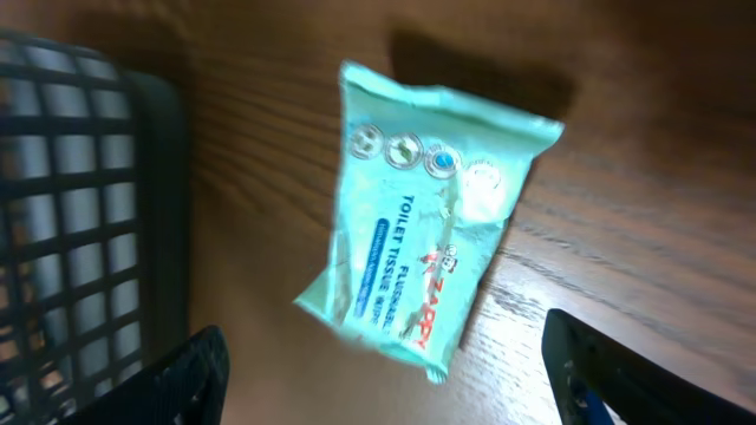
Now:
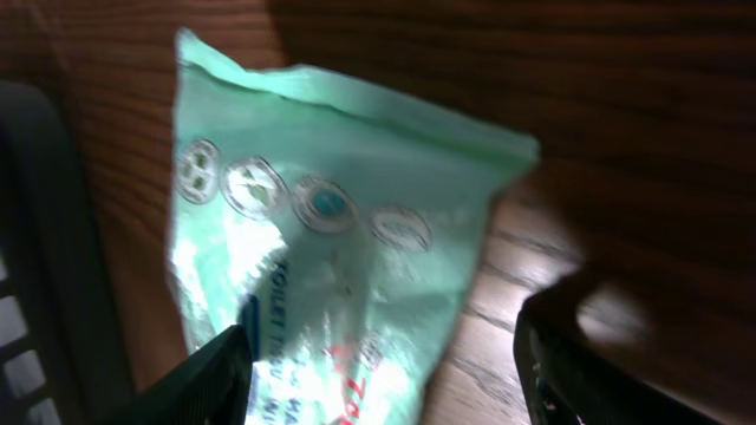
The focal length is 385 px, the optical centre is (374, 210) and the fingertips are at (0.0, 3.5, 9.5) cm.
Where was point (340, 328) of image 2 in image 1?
[435, 242]
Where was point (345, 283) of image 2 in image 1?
[445, 210]
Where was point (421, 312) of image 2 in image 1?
[482, 232]
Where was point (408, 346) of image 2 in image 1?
[473, 253]
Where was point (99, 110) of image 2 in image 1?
[221, 100]
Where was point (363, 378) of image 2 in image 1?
[442, 278]
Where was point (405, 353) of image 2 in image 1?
[472, 257]
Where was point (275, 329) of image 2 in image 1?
[395, 243]
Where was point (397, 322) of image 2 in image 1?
[468, 239]
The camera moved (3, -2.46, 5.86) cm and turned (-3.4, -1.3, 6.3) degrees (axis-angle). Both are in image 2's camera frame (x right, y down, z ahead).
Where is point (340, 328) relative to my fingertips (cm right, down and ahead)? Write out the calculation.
In image 1: (435, 242)
Lens distortion: small
Without the rotation = (435, 242) rotated by (3.4, 1.3, -6.3) degrees = (446, 212)
Disparity in y = 212 - 328 = -116 px
Pixels from centre = 212 - 210 = 2 px
Depth = (focal length · move down - pixels from centre · move ahead) / disparity = (385 · (-2.46) - 2 · 5.86) / (-116) = (-947.1 - 11.72) / (-116) = -958.82 / (-116) = 8.3 cm
Right of the camera = (x - centre x) · depth / focal length = (340 - 374) · 8.3 / 385 = -0.7 cm
Down from the camera = (y - centre y) · depth / focal length = (328 - 210) · 8.3 / 385 = 2.5 cm
From the fingertips = (right, down, depth) - fingertips = (-0.7, 2.5, 8.3) - (0.0, 3.5, 9.5) = (-0.7, -1.0, -1.2) cm
Between the fingers? maybe
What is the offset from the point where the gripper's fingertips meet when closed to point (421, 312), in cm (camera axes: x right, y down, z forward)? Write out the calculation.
In image 1: (482, 232)
Lens distortion: small
Without the rotation = (482, 232) rotated by (3.4, 1.3, -6.3) degrees = (492, 197)
Disparity in y = 197 - 312 = -115 px
Pixels from centre = 197 - 210 = -13 px
Depth = (focal length · move down - pixels from centre · move ahead) / disparity = (385 · (-2.46) - (-13) · 5.86) / (-115) = (-947.1 - (-76.18)) / (-115) = -870.92 / (-115) = 7.6 cm
Right of the camera = (x - centre x) · depth / focal length = (421 - 374) · 7.6 / 385 = 0.9 cm
Down from the camera = (y - centre y) · depth / focal length = (312 - 210) · 7.6 / 385 = 2.0 cm
From the fingertips = (right, down, depth) - fingertips = (0.9, 2.0, 7.6) - (0.0, 3.5, 9.5) = (0.9, -1.5, -1.9) cm
Between the fingers? no
